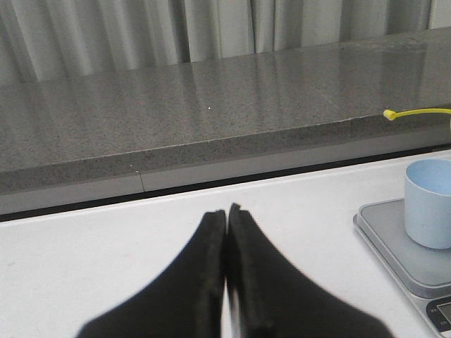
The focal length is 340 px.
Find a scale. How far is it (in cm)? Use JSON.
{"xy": [420, 269], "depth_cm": 37.7}
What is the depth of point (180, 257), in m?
0.088
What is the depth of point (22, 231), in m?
0.569
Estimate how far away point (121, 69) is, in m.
1.158
